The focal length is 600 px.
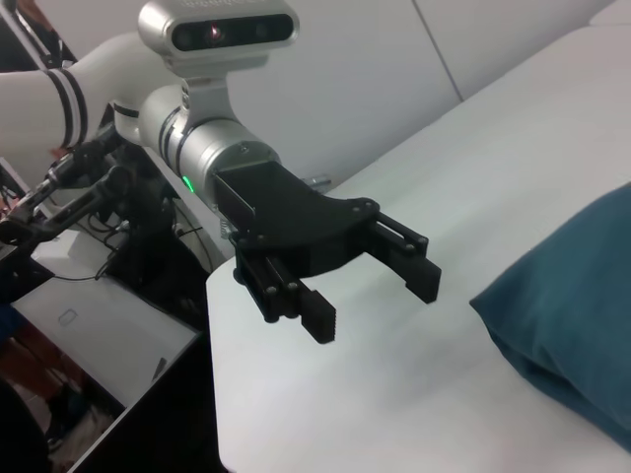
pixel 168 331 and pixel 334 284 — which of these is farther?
pixel 168 331

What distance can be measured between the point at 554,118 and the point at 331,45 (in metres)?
0.335

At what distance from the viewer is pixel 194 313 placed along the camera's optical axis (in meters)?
2.054

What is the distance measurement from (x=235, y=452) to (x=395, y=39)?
1.944 feet

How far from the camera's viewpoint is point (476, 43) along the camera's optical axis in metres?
0.829

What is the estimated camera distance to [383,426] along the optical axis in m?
0.379

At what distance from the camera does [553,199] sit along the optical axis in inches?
18.93

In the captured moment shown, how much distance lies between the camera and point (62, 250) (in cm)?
188.9

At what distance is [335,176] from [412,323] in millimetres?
459

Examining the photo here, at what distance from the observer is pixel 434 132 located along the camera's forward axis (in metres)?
0.785

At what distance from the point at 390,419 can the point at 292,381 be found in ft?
0.396

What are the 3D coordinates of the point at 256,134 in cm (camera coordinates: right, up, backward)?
(-9.2, 14.9, -84.7)

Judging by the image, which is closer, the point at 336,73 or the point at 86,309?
the point at 336,73

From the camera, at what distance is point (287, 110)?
33.07 inches

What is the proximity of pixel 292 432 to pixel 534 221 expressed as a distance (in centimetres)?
24.5

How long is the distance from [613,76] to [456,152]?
0.171 metres

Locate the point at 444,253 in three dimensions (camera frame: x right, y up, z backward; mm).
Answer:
(105, -12, -510)

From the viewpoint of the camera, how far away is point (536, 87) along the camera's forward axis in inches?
27.58

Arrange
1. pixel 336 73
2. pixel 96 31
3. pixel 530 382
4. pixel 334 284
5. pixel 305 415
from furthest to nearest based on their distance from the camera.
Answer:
pixel 336 73 → pixel 96 31 → pixel 334 284 → pixel 305 415 → pixel 530 382

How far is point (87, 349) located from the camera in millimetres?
2022

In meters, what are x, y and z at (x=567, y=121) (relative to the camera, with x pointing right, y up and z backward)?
(0.236, 0.114, -0.580)

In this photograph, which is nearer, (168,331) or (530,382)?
(530,382)

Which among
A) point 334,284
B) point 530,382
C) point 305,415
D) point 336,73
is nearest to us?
point 530,382
